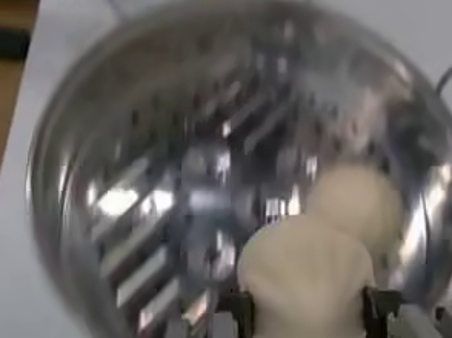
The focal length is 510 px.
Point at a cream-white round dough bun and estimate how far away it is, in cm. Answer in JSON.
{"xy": [352, 197], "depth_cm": 38.1}
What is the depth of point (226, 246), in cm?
38.0
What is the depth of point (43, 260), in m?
0.287
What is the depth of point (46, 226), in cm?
30.4
